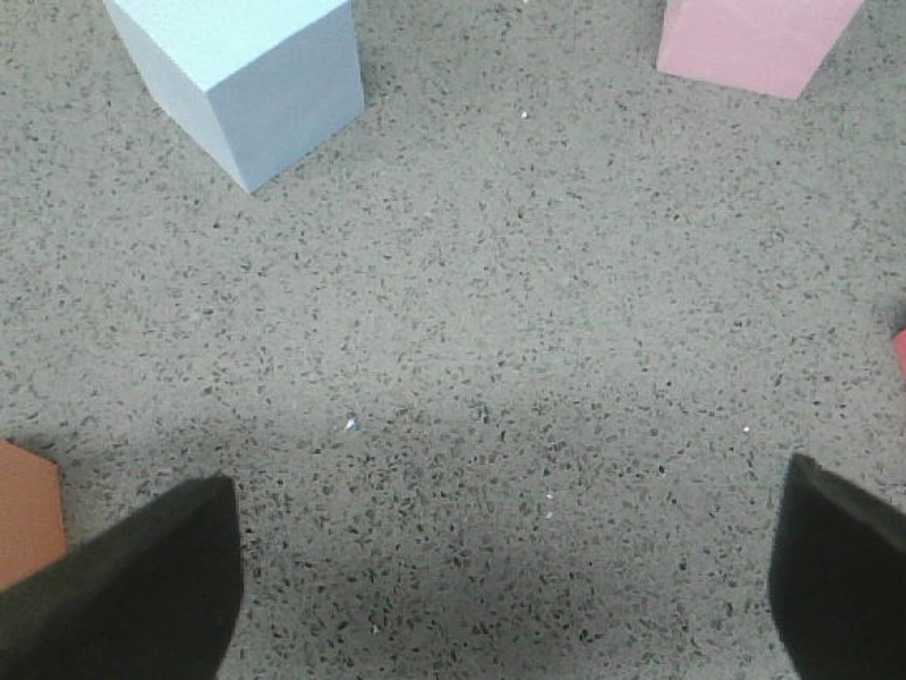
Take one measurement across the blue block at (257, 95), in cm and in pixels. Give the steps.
Actual size ≈ 7.9 cm
Endpoints: (152, 95), (362, 95)
Apparent size = 362 - 152 = 210 px
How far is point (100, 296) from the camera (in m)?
0.281
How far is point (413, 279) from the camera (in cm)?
29.4
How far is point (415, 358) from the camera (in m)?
0.282
